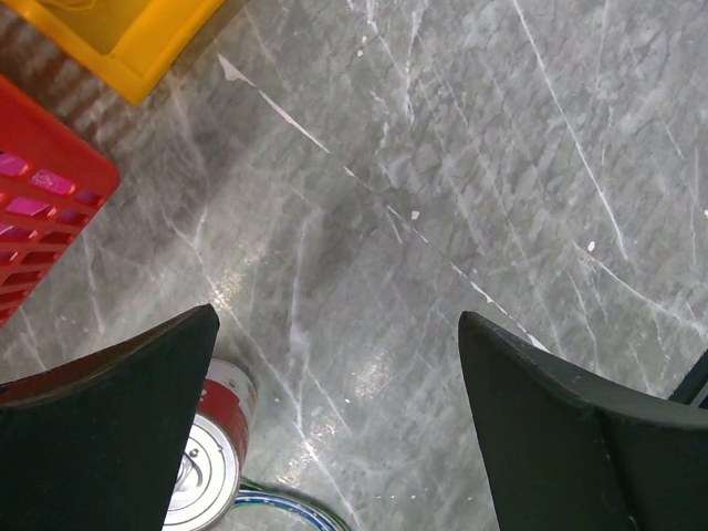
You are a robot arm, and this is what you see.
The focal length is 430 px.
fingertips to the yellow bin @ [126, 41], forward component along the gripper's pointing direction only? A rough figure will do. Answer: 0.17 m
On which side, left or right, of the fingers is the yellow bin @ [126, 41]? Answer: Left
